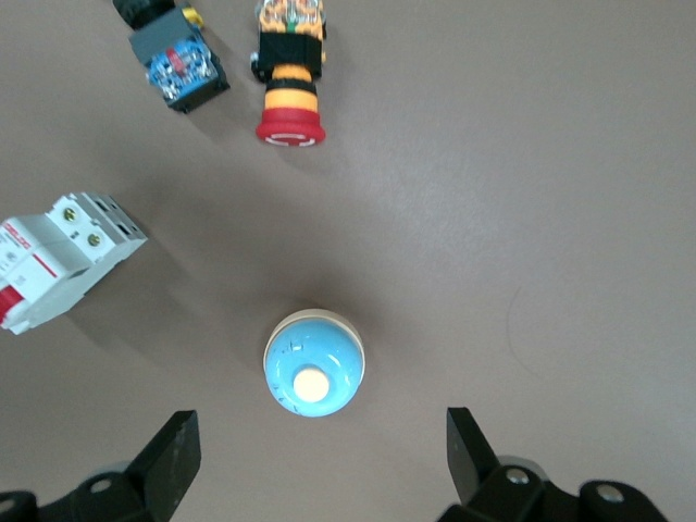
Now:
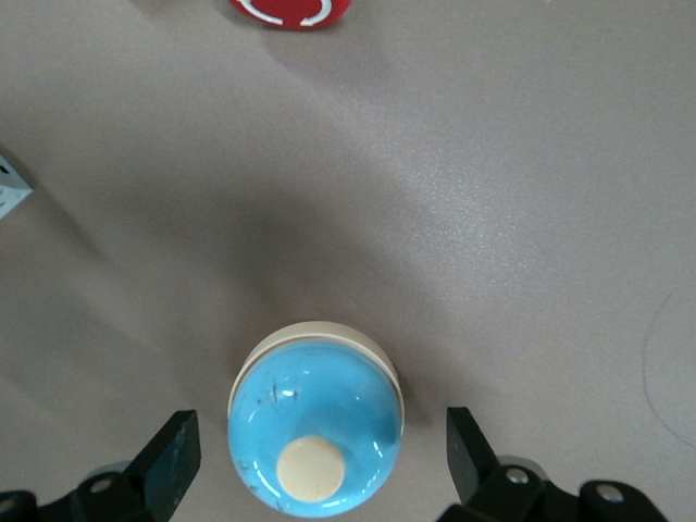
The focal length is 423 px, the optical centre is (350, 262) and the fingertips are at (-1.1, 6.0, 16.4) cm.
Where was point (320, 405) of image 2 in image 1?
[316, 353]
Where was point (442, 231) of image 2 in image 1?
[383, 254]
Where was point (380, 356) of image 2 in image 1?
[349, 327]
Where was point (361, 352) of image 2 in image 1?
[339, 326]
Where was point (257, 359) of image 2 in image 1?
[279, 331]
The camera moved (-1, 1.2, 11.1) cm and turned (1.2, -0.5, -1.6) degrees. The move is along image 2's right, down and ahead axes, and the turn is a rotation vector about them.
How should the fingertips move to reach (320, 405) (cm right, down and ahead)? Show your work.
Same point in image 1: (316, 353)
Lens distortion: small
Without the rotation = (316, 353) rotated by (-1.2, 0.5, 1.6) degrees = (317, 361)
Parallax in y = 361 - 405 = -44 px
Pixels from centre = 361 - 262 = 99 px
Depth = (focal length * move down - pixels from centre * move ahead) / parallax = (423 * 1.2 - 99 * 11.1) / (-44) = (507.6 - 1098.9) / (-44) = -591.3 / (-44) = 13.4 cm
Right of the camera = (x - centre x) * depth / focal length = (320 - 350) * 13.4 / 423 = -1.0 cm
Down from the camera = (y - centre y) * depth / focal length = (405 - 262) * 13.4 / 423 = 4.5 cm
From the fingertips = (right, down, depth) - fingertips = (-1.0, 4.5, 13.4) - (-1.1, 6.0, 16.4) = (0.1, -1.5, -3.0) cm
Is that point where the fingertips would close? maybe
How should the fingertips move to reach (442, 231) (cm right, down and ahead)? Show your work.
Same point in image 1: (383, 254)
Lens distortion: small
Without the rotation = (383, 254) rotated by (-1.2, 0.5, 1.6) degrees = (387, 264)
Parallax in x = 387 - 442 = -55 px
Pixels from centre = 387 - 350 = 37 px
Depth = (focal length * move right - pixels from centre * move ahead) / parallax = (423 * (-1) - 37 * 11.1) / (-55) = (-423 - 410.7) / (-55) = -833.7 / (-55) = 15.2 cm
Right of the camera = (x - centre x) * depth / focal length = (442 - 350) * 15.2 / 423 = 3.3 cm
Down from the camera = (y - centre y) * depth / focal length = (231 - 262) * 15.2 / 423 = -1.1 cm
From the fingertips = (right, down, depth) - fingertips = (3.3, -1.1, 15.2) - (-1.1, 6.0, 16.4) = (4.4, -7.1, -1.2) cm
Is that point where the fingertips would close? no
